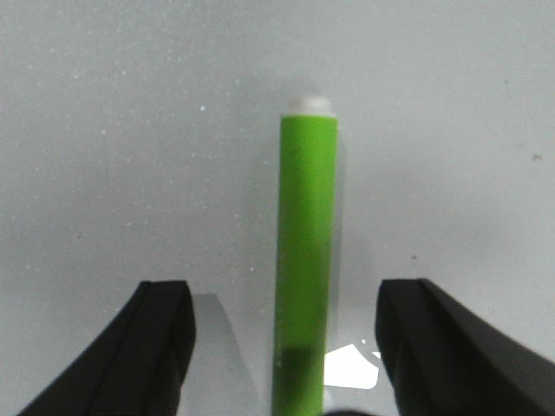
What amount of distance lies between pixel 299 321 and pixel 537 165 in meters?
0.08

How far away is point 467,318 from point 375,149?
0.06 meters

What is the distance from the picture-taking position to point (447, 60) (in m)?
0.12

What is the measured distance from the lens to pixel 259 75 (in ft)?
0.41

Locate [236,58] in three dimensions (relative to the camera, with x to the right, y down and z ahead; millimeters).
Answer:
(-11, -40, 124)

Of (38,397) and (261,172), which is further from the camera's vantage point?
(261,172)

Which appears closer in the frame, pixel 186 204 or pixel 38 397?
pixel 38 397

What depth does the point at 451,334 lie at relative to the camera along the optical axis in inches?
3.40

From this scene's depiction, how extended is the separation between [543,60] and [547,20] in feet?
0.04

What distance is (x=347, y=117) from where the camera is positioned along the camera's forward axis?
4.93 inches

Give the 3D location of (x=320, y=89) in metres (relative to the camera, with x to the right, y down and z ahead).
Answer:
(0.013, -0.032, 0.124)

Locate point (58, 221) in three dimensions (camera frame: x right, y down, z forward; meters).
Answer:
(-0.065, 0.007, 0.129)

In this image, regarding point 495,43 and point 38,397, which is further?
point 495,43

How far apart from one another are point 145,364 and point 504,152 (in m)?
0.11

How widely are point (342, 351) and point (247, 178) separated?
0.06m

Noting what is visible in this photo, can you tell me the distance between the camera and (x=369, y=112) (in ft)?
0.41

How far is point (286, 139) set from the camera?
0.11 m

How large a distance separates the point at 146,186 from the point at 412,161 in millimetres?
79

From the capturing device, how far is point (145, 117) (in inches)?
4.94

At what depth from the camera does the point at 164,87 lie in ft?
0.41

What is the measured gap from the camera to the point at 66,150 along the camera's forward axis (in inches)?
4.99
